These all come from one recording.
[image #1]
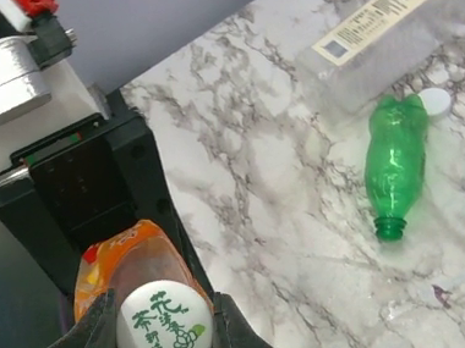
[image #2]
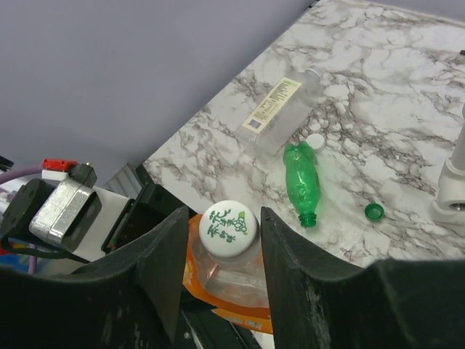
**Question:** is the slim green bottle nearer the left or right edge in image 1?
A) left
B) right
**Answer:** B)

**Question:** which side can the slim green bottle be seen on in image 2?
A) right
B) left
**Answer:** A)

